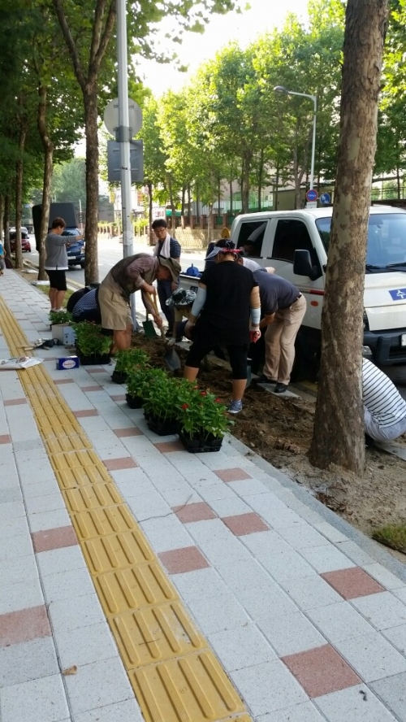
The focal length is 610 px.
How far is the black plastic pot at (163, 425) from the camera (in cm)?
516.4
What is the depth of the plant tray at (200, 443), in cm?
480.9
